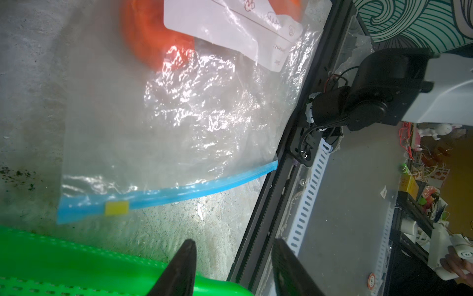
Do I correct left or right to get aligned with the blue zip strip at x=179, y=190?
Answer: left
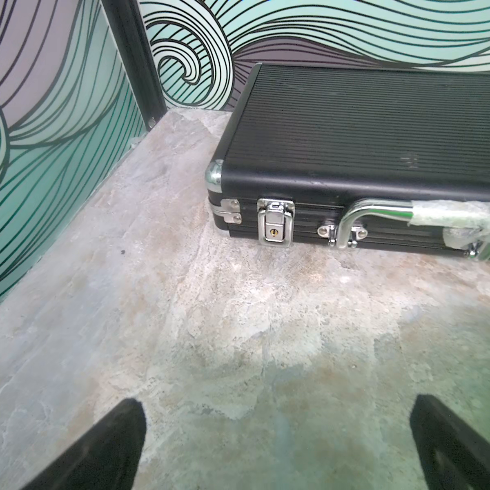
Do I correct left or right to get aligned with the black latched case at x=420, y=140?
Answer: right
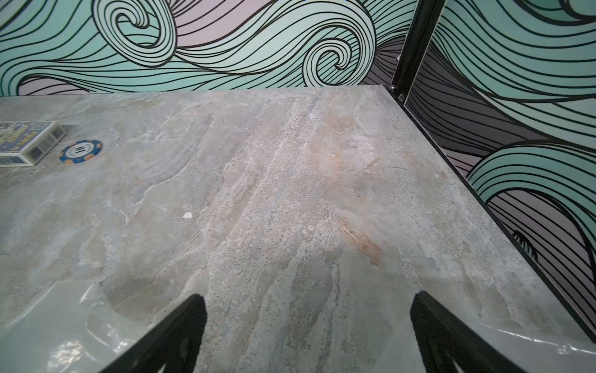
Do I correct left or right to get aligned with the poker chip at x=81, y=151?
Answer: left
